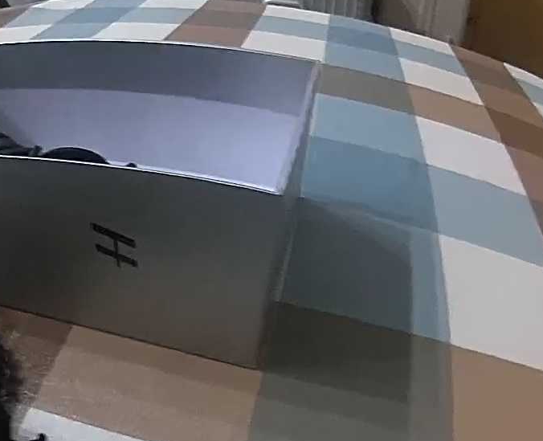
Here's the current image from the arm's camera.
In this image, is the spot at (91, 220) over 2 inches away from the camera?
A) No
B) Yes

B)

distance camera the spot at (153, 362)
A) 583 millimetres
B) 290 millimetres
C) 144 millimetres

C)

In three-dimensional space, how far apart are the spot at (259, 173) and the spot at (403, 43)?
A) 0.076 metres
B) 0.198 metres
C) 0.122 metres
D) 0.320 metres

D)

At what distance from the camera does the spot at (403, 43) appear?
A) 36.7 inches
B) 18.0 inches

B)

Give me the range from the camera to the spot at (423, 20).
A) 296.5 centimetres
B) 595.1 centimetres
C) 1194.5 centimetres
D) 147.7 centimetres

D)

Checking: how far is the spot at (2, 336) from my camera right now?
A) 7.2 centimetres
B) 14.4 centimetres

B)

